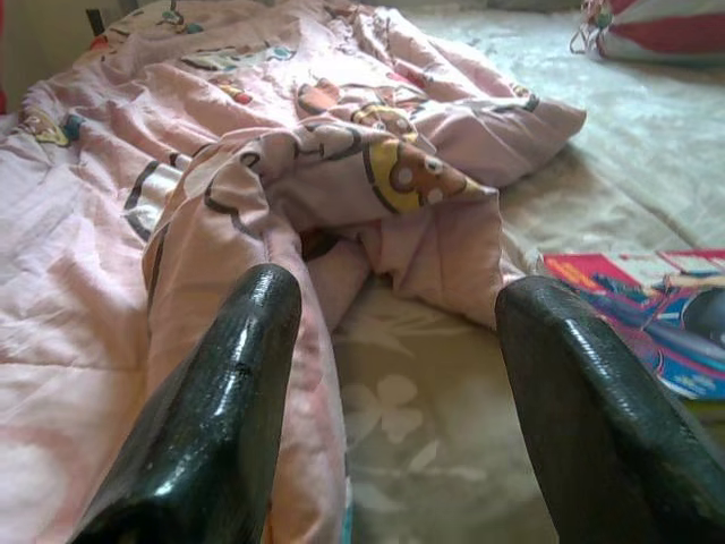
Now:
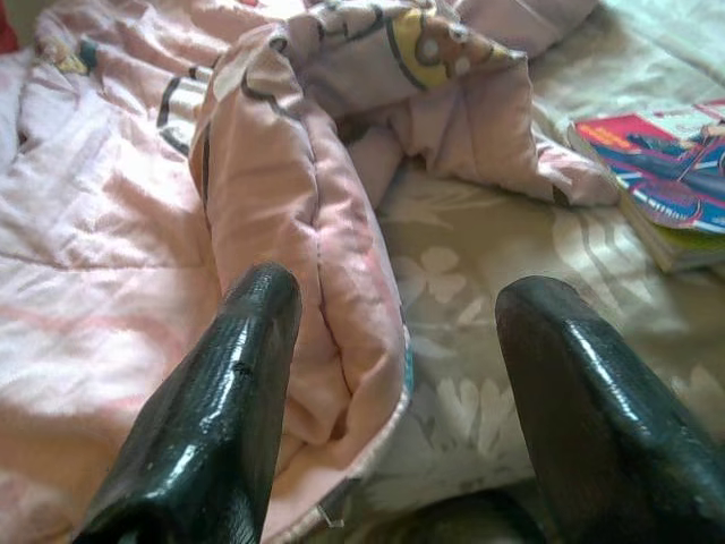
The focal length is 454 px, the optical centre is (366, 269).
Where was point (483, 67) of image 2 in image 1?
[455, 199]
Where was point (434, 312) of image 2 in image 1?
[384, 454]
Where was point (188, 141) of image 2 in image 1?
[152, 228]
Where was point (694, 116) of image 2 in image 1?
[657, 263]
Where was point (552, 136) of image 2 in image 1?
[520, 266]
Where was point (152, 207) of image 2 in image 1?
[96, 298]
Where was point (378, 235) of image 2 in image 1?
[331, 366]
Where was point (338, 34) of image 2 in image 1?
[313, 153]
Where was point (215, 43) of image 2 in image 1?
[202, 133]
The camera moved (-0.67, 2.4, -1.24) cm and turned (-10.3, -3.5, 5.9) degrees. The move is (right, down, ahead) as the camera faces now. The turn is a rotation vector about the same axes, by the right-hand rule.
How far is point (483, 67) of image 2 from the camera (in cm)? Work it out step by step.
Match in image 1: (455, 199)
Lens distortion: small
Corrected for the turn = (455, 199) rotated by (10.3, 3.5, -5.9) degrees = (477, 100)
Disparity in y = 100 − 67 = 33 px
Pixels from centre = 100 − 269 = -169 px
Depth = (focal length × move down − pixels from centre × move ahead) / disparity = (454 × 2.4 − (-169) × (-1.24)) / 33 = (1089.6 − 209.56) / 33 = 880.04 / 33 = 26.7 cm
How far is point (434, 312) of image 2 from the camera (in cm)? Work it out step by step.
Match in image 1: (384, 454)
Lens distortion: small
Corrected for the turn = (384, 454) rotated by (10.3, 3.5, -5.9) degrees = (424, 361)
Disparity in y = 361 − 312 = 49 px
Pixels from centre = 361 − 269 = 92 px
Depth = (focal length × move down − pixels from centre × move ahead) / disparity = (454 × 2.4 − 92 × (-1.24)) / 49 = (1089.6 − (-114.08)) / 49 = 1203.68 / 49 = 24.6 cm
